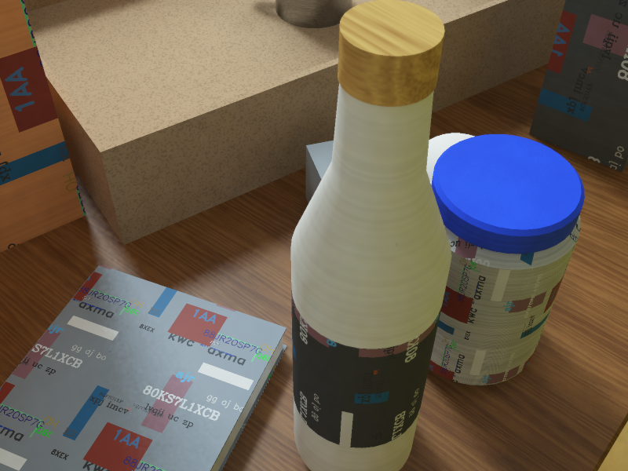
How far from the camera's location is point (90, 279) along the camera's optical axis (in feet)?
1.410

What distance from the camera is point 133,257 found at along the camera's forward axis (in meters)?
0.465

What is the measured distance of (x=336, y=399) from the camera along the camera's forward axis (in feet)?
1.020

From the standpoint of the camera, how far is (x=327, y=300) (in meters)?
0.268

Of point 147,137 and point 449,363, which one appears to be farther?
point 147,137

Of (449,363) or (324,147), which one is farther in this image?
(324,147)

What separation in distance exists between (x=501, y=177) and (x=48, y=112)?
0.823 feet

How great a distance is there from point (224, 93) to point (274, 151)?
10.4 cm

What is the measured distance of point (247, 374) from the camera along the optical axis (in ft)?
1.271

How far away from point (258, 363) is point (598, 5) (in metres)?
0.296

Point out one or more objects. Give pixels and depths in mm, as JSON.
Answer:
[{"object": "bottle", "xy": [370, 250], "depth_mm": 254}]

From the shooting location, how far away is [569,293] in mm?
449

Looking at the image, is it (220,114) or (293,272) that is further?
(220,114)

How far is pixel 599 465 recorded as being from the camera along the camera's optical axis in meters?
0.375

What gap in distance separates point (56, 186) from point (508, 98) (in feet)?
1.099

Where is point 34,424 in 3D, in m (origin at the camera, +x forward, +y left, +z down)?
(0.367, 0.135, 0.091)

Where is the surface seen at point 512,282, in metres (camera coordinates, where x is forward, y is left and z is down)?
(0.337, -0.088, 0.021)

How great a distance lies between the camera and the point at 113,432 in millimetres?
365
